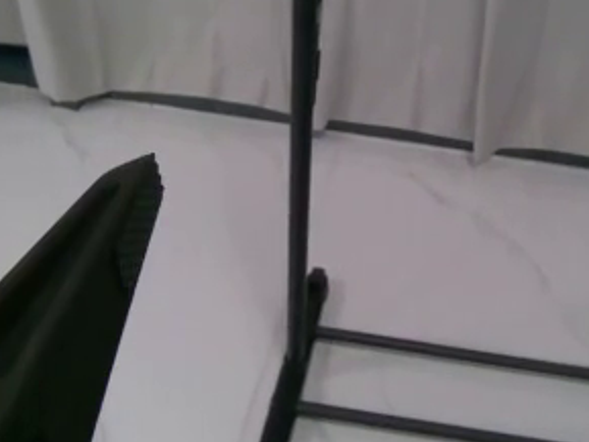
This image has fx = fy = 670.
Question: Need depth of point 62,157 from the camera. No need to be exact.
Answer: approx. 1.4 m

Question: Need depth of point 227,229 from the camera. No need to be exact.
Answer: approx. 1.3 m

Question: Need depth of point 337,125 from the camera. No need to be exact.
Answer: approx. 1.5 m

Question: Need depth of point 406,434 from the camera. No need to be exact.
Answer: approx. 0.9 m

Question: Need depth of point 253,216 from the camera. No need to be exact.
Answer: approx. 1.3 m

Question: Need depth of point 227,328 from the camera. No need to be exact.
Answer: approx. 1.1 m

